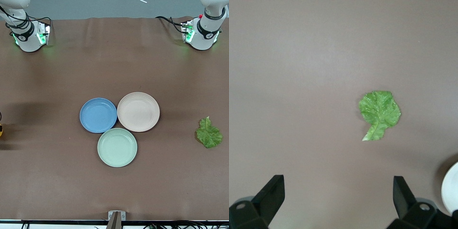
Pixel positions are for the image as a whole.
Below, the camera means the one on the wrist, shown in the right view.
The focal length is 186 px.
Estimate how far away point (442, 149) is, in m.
0.572
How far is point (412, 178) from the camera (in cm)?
59.7
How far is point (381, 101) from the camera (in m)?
0.565
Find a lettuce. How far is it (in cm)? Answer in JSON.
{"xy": [380, 113], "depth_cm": 57.1}
